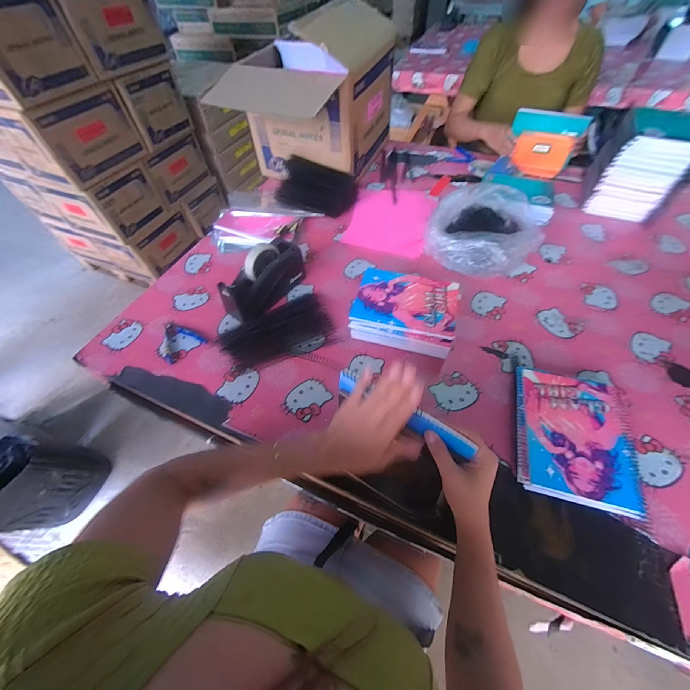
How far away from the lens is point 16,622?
17.1 centimetres

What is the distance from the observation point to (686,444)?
497mm

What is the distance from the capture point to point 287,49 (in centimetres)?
94.9

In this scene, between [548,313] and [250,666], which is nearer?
[250,666]

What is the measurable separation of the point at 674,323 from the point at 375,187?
33.40 inches

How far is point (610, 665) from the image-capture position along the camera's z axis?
3.317 ft

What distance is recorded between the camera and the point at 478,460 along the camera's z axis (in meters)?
0.360

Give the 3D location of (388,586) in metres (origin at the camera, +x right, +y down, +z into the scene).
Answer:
(0.079, 0.434, 0.533)

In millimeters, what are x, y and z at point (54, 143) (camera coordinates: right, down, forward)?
(-1270, -881, 1294)

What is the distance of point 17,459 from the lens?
116.4cm

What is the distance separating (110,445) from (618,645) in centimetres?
222.4

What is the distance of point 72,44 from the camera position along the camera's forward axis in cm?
125.5

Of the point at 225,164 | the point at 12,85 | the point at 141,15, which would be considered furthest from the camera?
the point at 225,164

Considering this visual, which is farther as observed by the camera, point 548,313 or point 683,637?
point 548,313

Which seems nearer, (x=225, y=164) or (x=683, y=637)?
(x=683, y=637)

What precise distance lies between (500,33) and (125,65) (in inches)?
65.68

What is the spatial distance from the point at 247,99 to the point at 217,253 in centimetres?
47.0

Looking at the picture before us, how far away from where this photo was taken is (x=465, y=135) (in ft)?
3.648

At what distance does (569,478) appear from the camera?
439 mm

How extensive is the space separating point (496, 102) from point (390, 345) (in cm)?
111.6

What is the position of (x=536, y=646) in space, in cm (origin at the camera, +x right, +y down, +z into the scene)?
(67.5, 106.3, 104.4)

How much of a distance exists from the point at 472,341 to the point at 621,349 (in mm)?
294

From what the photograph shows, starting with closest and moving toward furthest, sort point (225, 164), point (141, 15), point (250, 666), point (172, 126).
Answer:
point (250, 666), point (141, 15), point (172, 126), point (225, 164)
